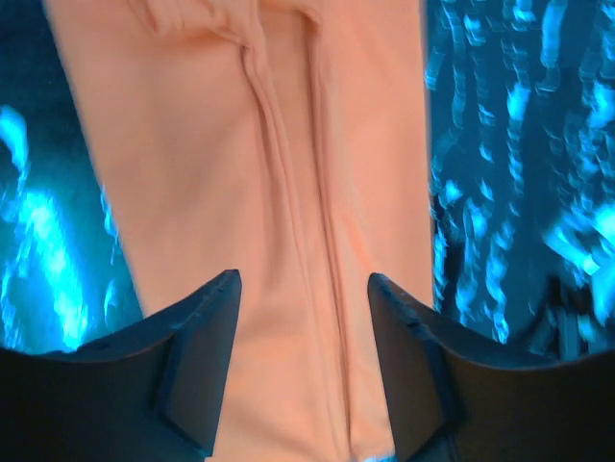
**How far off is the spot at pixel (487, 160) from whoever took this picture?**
33.3cm

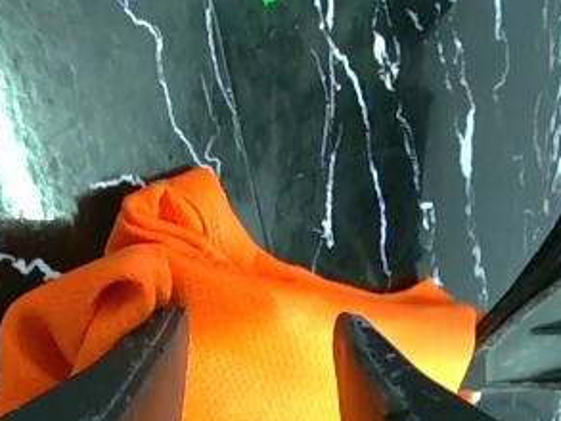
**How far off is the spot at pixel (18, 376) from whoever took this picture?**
12.6cm

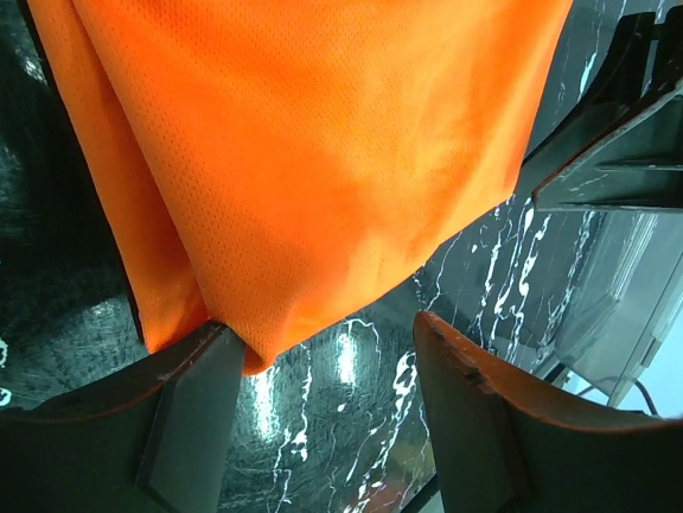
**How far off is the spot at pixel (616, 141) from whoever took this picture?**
24.2cm

